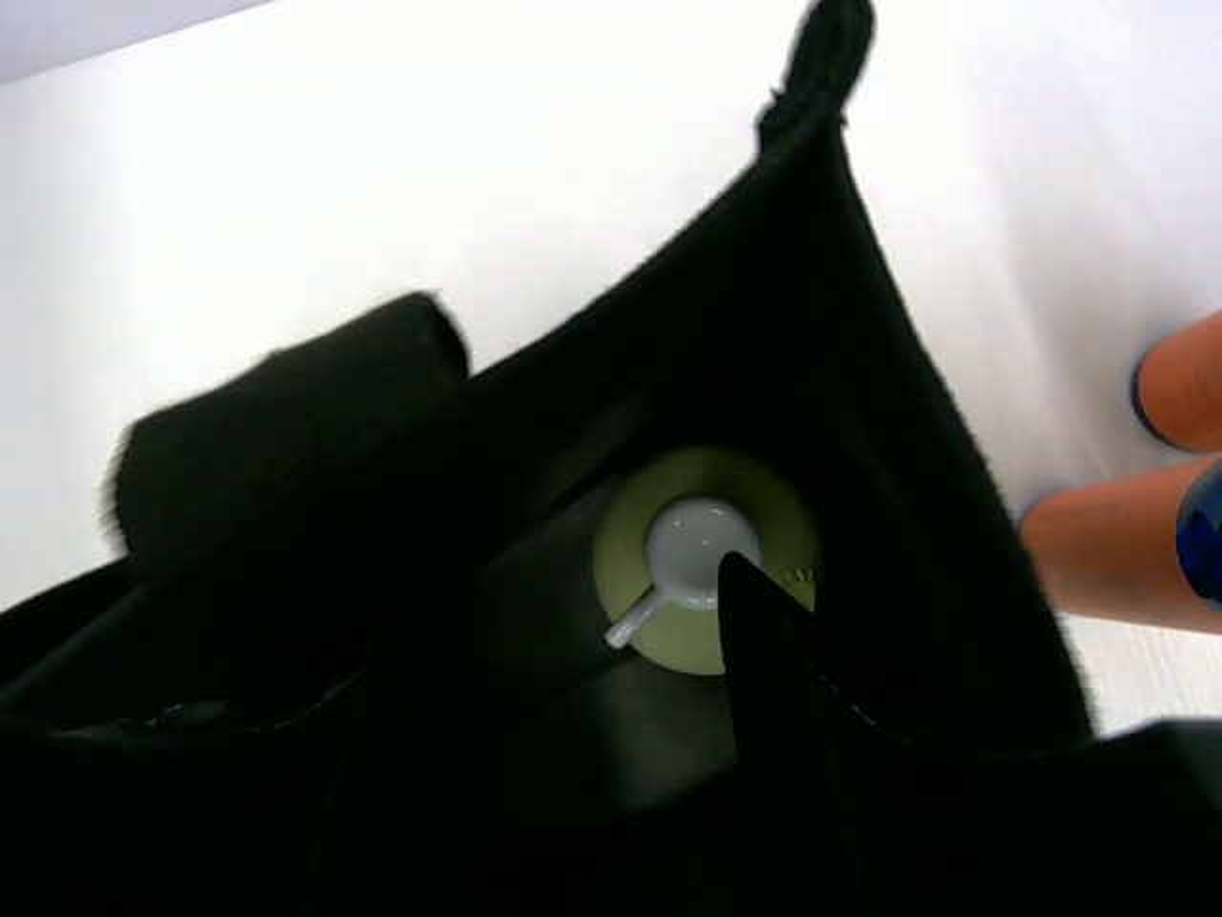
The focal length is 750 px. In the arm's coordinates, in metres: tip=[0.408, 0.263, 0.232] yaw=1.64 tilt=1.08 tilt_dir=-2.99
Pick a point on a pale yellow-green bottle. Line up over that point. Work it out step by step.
Pale yellow-green bottle: pixel (703, 554)
Where the gripper would land: (638, 584)
Offset right in the image ≈ 0.020 m
Offset up in the image ≈ 0.006 m
Image right, in the arm's axes = (cos(yaw), sin(yaw)) = (cos(1.64), sin(1.64)) = (-0.069, 0.998)
Image up, in the arm's axes = (-sin(yaw), cos(yaw)) = (-0.998, -0.069)
Move = offset right × image right + offset up × image up = 0.020 × (-0.069, 0.998) + 0.006 × (-0.998, -0.069) = (-0.007, 0.020) m
Goal = tip + move = (0.408, 0.263) + (-0.007, 0.020) = (0.401, 0.283) m
Distance to move = √((-0.007)² + 0.020²) = 0.021 m
Lined up already (within 0.02 m)? 0.021 ≥ 0.02, so no
